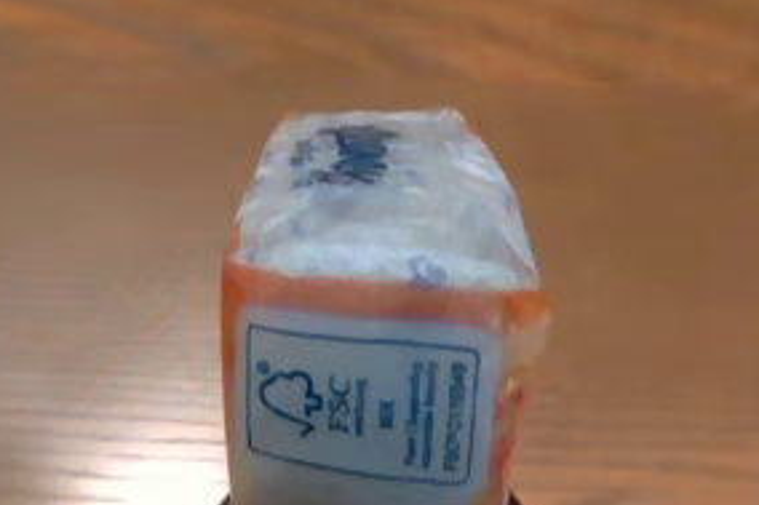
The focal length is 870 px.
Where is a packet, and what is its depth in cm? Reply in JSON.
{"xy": [386, 308], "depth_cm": 6.1}
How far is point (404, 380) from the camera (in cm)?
6.2
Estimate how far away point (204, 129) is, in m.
0.331
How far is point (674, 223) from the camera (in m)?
0.373
